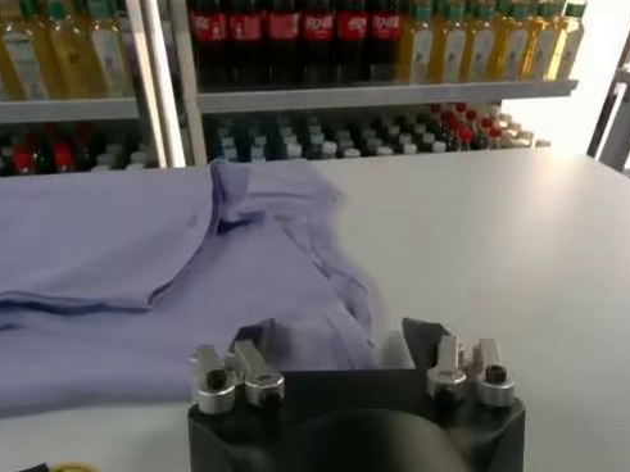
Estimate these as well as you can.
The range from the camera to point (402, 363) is 20.9 cm.
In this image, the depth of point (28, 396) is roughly 19.4 cm.
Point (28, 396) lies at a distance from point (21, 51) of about 82.0 cm.
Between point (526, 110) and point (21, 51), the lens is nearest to point (21, 51).
